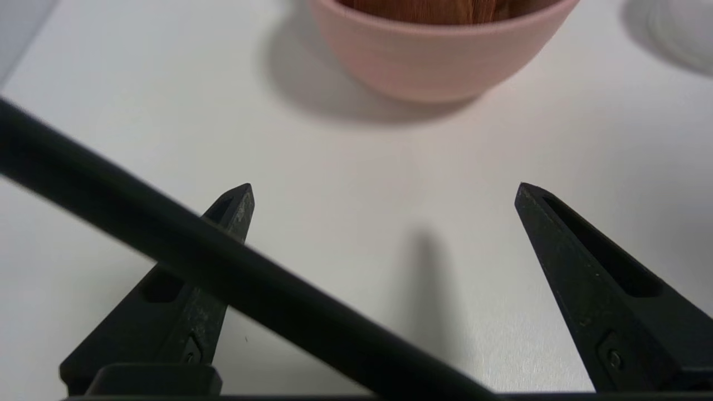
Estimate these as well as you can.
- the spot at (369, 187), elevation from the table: 0 mm
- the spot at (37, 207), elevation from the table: 0 mm
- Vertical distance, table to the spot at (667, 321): 88 mm
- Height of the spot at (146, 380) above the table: 104 mm
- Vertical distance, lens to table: 163 mm
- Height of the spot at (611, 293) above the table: 83 mm
